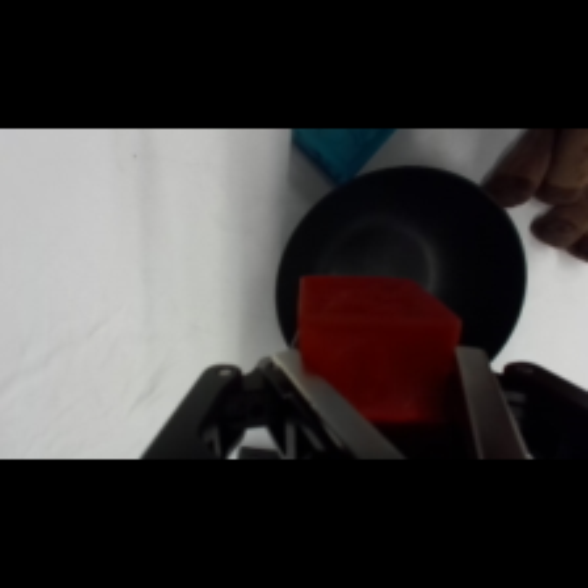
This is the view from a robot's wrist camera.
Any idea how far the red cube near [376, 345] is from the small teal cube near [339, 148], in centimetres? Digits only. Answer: 16.5
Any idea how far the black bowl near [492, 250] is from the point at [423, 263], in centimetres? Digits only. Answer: 5.3
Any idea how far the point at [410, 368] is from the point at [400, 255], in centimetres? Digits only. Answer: 19.0
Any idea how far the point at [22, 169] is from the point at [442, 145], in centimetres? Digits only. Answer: 34.7
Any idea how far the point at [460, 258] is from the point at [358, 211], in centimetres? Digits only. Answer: 9.4
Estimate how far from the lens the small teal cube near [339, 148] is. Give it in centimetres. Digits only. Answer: 21.7
